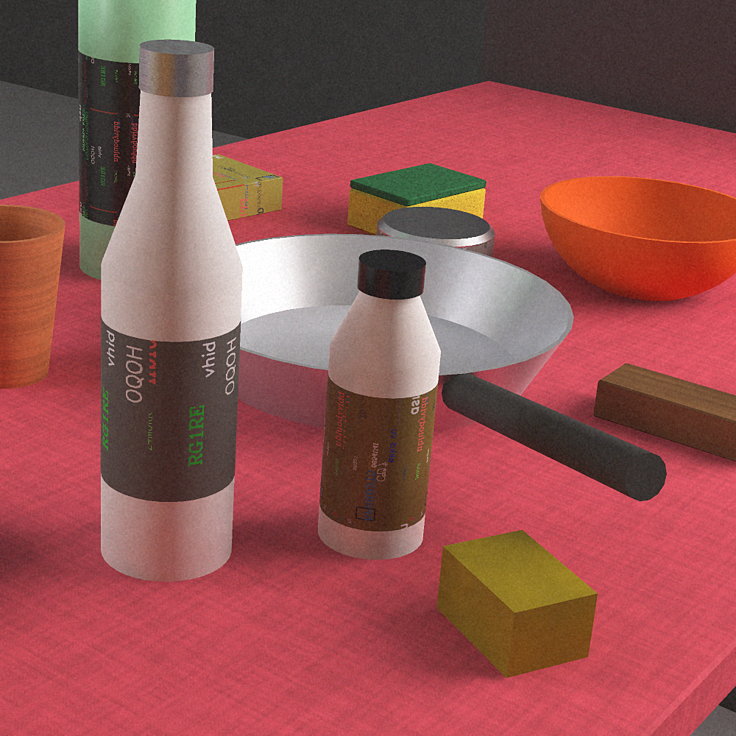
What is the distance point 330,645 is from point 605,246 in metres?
0.463

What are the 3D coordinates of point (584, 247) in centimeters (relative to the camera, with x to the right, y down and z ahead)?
(14.8, -8.2, 102.0)

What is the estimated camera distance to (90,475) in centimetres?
75.1

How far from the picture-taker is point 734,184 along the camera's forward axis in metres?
1.365

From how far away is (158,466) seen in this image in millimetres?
640

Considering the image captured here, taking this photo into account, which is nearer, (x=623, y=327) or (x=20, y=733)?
(x=20, y=733)

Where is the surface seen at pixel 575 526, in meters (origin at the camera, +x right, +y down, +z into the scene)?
(0.102, 0.078, 0.737)

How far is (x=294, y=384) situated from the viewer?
0.800 metres

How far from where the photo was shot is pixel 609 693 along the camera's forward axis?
0.607 m

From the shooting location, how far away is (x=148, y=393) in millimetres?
627

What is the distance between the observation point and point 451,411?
32.17 inches

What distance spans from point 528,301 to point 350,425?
0.298 m

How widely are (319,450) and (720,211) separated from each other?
456 millimetres

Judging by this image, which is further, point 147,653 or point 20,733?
point 147,653

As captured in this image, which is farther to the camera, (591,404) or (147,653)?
(591,404)

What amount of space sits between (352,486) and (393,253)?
108mm

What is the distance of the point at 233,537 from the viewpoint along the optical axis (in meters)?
0.703
